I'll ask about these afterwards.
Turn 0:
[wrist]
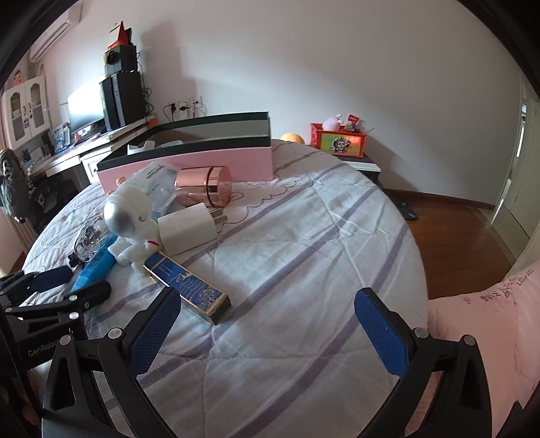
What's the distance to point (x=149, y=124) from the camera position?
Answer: From the lens, point (x=149, y=124) is about 1111 millimetres away.
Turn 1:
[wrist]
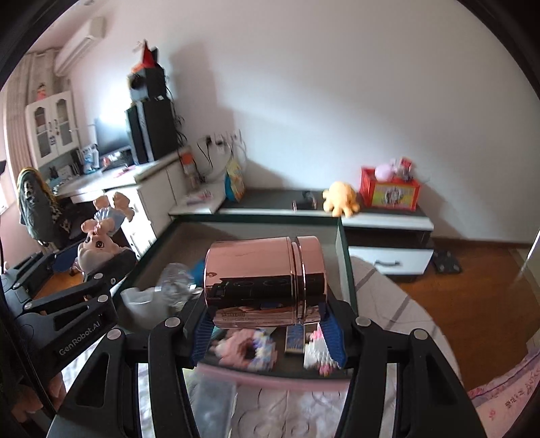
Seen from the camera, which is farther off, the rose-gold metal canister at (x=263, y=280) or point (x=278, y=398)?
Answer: Seen from the camera, of the rose-gold metal canister at (x=263, y=280) and point (x=278, y=398) the further one is point (x=278, y=398).
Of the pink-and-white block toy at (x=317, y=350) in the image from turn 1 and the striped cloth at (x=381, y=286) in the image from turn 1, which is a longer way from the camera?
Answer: Of the pink-and-white block toy at (x=317, y=350) in the image from turn 1 and the striped cloth at (x=381, y=286) in the image from turn 1, the one sitting further away is the striped cloth.
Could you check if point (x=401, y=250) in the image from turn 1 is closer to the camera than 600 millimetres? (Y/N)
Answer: N
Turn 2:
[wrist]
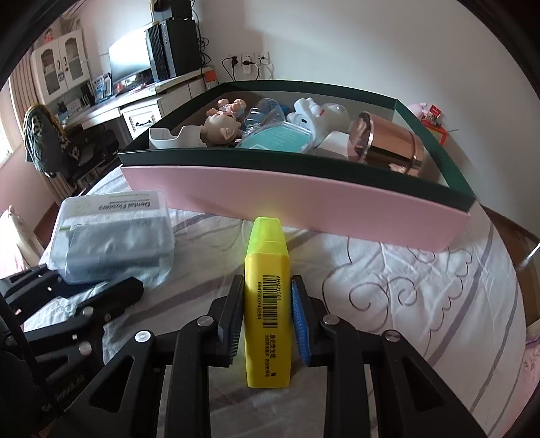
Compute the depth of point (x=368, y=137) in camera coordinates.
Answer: Point (x=368, y=137) is at a depth of 120 millimetres.
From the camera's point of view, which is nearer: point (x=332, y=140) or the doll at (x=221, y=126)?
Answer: Out of point (x=332, y=140) and the doll at (x=221, y=126), closest to the camera is point (x=332, y=140).
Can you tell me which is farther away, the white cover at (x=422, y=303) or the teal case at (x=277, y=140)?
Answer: Out of the white cover at (x=422, y=303) and the teal case at (x=277, y=140), the one further from the camera is the teal case.
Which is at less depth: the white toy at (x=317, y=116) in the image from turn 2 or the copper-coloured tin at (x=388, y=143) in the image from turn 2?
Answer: Measured from the camera, the closer of the white toy at (x=317, y=116) in the image from turn 2 and the copper-coloured tin at (x=388, y=143) in the image from turn 2 is the copper-coloured tin.
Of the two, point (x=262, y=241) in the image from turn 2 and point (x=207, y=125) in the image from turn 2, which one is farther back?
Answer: In terms of distance to the camera, between point (x=262, y=241) in the image from turn 2 and point (x=207, y=125) in the image from turn 2 the larger belongs to point (x=207, y=125) in the image from turn 2.
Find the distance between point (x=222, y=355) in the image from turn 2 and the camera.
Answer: The distance from the camera to point (x=222, y=355) in the image from turn 2 is 64 millimetres.
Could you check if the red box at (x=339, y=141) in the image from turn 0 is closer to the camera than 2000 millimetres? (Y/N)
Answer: Y
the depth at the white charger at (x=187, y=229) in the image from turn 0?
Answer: Along the camera's viewing axis, the white charger at (x=187, y=229) in the image from turn 0 is 168 millimetres out.
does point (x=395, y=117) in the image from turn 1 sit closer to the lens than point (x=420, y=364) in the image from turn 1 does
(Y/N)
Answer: N
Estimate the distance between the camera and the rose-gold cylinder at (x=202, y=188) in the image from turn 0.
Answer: The estimated depth of the rose-gold cylinder at (x=202, y=188) in the image from turn 0 from the camera is 201 millimetres.
